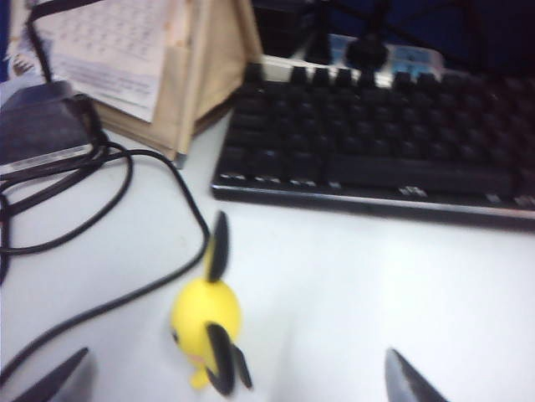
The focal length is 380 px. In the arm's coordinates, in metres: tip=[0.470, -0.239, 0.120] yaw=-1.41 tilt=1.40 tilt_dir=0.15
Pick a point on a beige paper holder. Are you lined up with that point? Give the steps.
Beige paper holder: at (193, 68)
Where the gripper would land if it went straight down: below the image
Offset right in the image ≈ -0.048 m
Offset up in the image ≈ 0.210 m
Image right, in the arm's axes = (cos(yaw), sin(yaw)) = (cos(-1.41), sin(-1.41)) = (0.160, -0.987)
Image up, in the arm's axes = (-sin(yaw), cos(yaw)) = (0.987, 0.160)
Move = offset right · image right + offset up · image up = -0.048 · (0.160, -0.987) + 0.210 · (0.987, 0.160) = (0.200, 0.081) m
New position = tip + move = (0.470, -0.239) + (0.200, 0.081) = (0.670, -0.158) m
Length of the move = √(0.200² + 0.081²) = 0.216 m
Lined up (within 0.02 m)? 0.216 ≥ 0.02, so no
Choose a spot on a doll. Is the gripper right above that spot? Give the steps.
Doll: at (210, 322)
Where the gripper would land if it went straight down: below the image
Offset right in the image ≈ -0.014 m
Offset up in the image ≈ 0.033 m
Image right, in the arm's axes = (cos(yaw), sin(yaw)) = (cos(-1.41), sin(-1.41)) = (0.160, -0.987)
Image up, in the arm's axes = (-sin(yaw), cos(yaw)) = (0.987, 0.160)
Move = offset right · image right + offset up · image up = -0.014 · (0.160, -0.987) + 0.033 · (0.987, 0.160) = (0.030, 0.019) m
New position = tip + move = (0.470, -0.239) + (0.030, 0.019) = (0.500, -0.220) m
Length of the move = √(0.030² + 0.019²) = 0.036 m
Lined up (within 0.02 m)? 0.036 ≥ 0.02, so no
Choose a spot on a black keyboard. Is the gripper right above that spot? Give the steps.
Black keyboard: at (376, 151)
Where the gripper would land if it went straight down: below the image
Offset right in the image ≈ 0.077 m
Offset up in the image ≈ 0.166 m
Image right, in the arm's axes = (cos(yaw), sin(yaw)) = (cos(-1.41), sin(-1.41)) = (0.160, -0.987)
Image up, in the arm's axes = (-sin(yaw), cos(yaw)) = (0.987, 0.160)
Move = offset right · image right + offset up · image up = 0.077 · (0.160, -0.987) + 0.166 · (0.987, 0.160) = (0.176, -0.049) m
New position = tip + move = (0.470, -0.239) + (0.176, -0.049) = (0.646, -0.288) m
Length of the move = √(0.176² + (-0.049)²) = 0.183 m
Lined up (within 0.02 m)? 0.183 ≥ 0.02, so no
